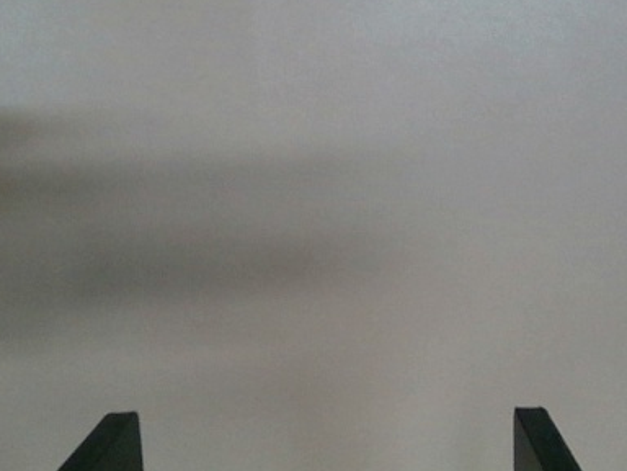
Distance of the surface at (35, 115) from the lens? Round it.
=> About 0.66 m.
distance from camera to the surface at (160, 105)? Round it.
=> About 0.64 m.
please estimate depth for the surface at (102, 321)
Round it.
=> About 0.71 m.
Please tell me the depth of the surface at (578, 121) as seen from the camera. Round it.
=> About 0.60 m.
